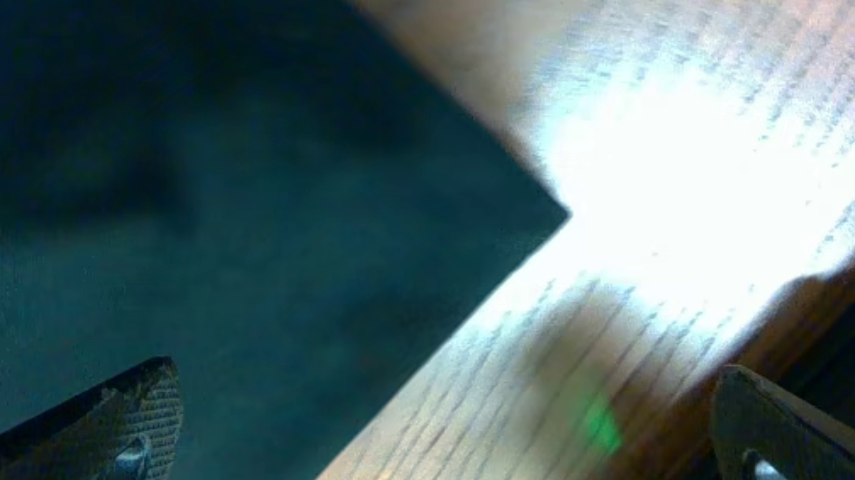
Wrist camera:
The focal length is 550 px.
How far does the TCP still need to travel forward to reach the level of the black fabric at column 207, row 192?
4.7 cm from the fingertips.
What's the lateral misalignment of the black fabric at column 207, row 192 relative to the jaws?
Roughly 5.6 cm to the left.
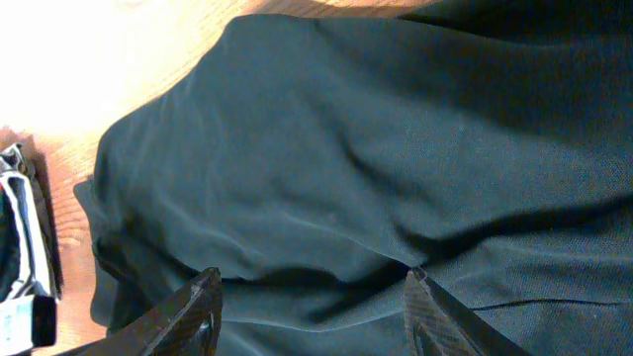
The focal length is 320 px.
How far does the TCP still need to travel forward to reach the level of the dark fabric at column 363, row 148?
11.2 cm from the fingertips.
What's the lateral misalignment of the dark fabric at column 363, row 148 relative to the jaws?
Roughly 2.9 cm to the right.
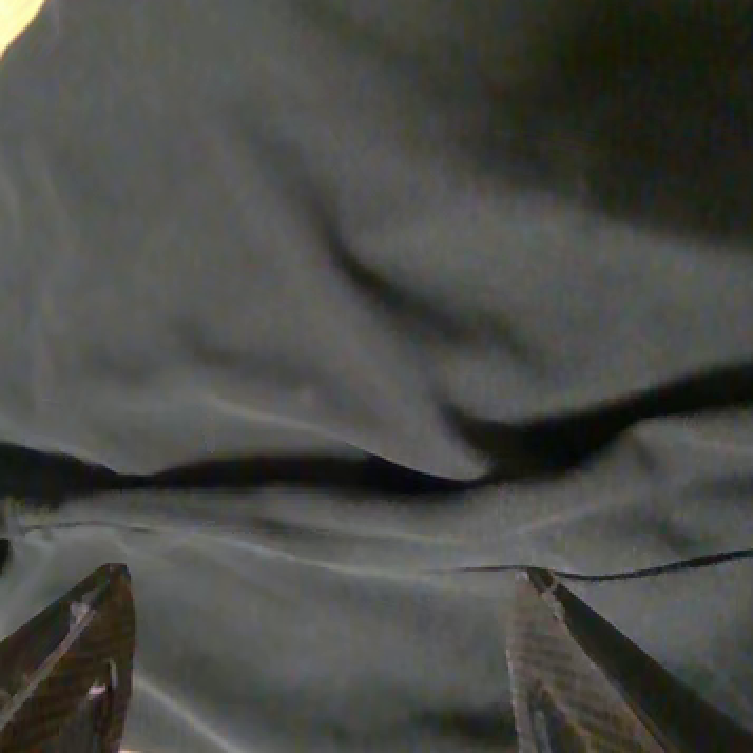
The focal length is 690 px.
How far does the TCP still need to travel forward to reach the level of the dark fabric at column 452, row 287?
10.2 cm from the fingertips.
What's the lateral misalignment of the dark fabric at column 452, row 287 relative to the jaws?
Roughly 3.4 cm to the right.
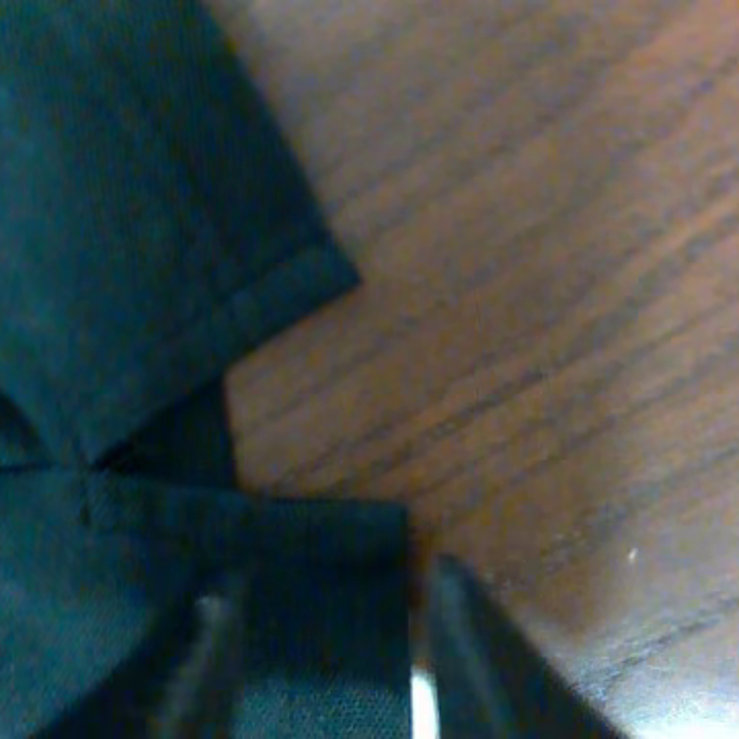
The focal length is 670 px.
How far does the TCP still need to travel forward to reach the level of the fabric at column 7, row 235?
2.5 cm from the fingertips.
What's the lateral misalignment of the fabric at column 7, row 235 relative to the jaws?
Roughly 4.8 cm to the left.
